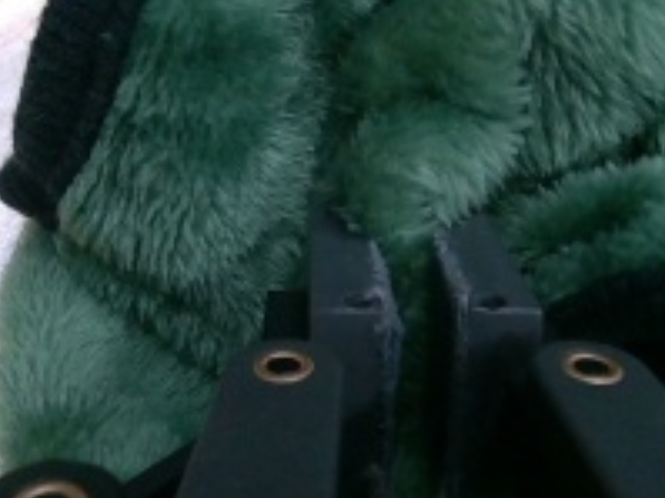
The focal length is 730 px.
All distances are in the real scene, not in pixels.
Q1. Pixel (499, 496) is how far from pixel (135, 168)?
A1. It's about 5.8 centimeters.

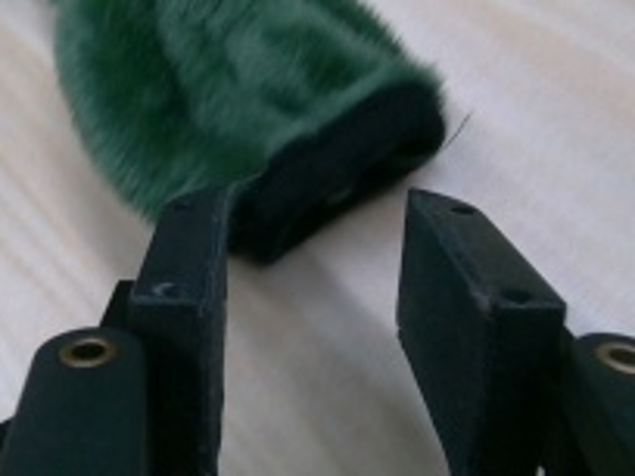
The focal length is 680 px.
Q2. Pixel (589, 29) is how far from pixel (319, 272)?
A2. It's about 8.1 centimeters.

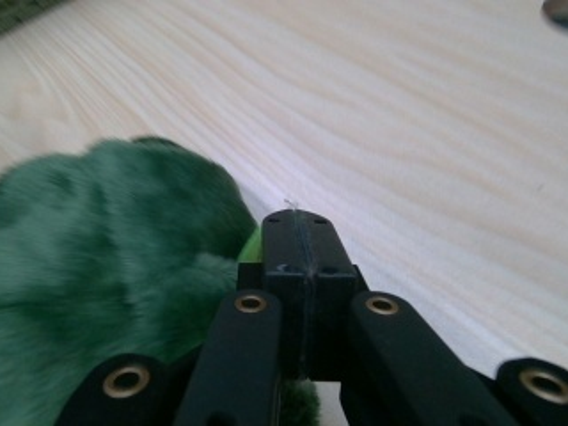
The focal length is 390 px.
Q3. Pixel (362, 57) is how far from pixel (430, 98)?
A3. It's about 4.7 centimeters.

